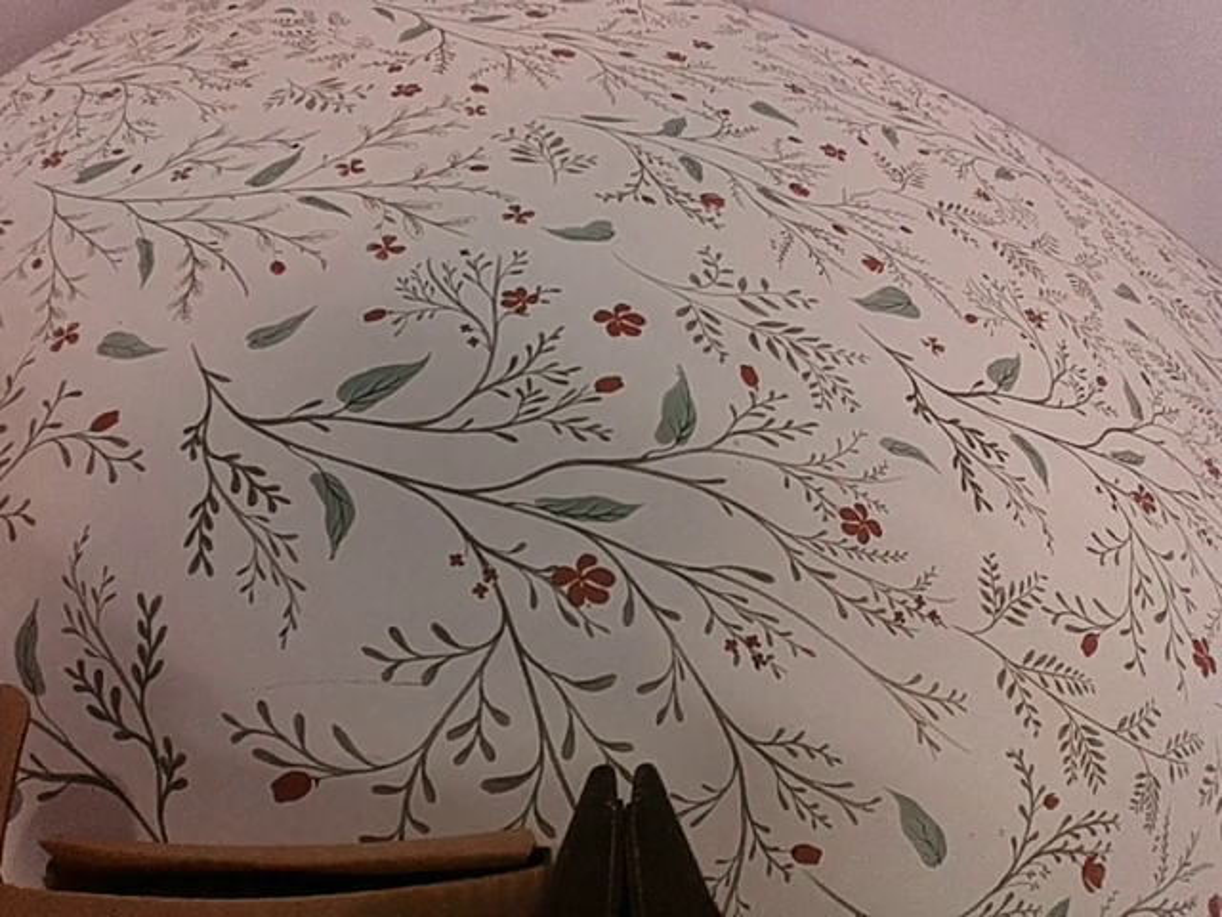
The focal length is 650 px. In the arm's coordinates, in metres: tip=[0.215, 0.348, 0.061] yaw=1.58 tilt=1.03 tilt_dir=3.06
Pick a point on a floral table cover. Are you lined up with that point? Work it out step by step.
Floral table cover: pixel (524, 392)
Where the gripper would land if it went straight down: (621, 789)
Gap right in the picture ≈ -0.020 m
Gap up in the picture ≈ 0.119 m
Picture right, in the arm's axes = (cos(yaw), sin(yaw)) = (cos(1.58), sin(1.58)) = (-0.009, 1.000)
Picture up, in the arm's axes = (-sin(yaw), cos(yaw)) = (-1.000, -0.009)
Move = gap right · picture right + gap up · picture up = -0.020 · (-0.009, 1.000) + 0.119 · (-1.000, -0.009) = (-0.119, -0.021) m
Target = tip + move = (0.215, 0.348) + (-0.119, -0.021) = (0.096, 0.327) m
Distance to move = √((-0.119)² + (-0.021)²) = 0.121 m
Lined up (within 0.02 m)? 0.121 ≥ 0.02, so no
